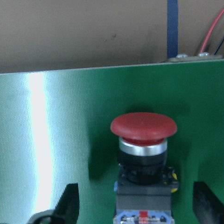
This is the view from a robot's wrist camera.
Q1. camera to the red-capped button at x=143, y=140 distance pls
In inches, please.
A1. 5.1 inches.

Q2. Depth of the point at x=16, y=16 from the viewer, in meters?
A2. Approximately 0.219 meters.

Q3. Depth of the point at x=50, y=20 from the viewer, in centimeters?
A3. Looks like 21.6 centimeters.

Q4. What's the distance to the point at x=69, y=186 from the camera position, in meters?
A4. The depth is 0.143 meters.

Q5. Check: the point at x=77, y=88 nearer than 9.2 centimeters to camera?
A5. no

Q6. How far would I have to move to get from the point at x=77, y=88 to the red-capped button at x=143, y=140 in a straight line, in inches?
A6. I get 2.3 inches.

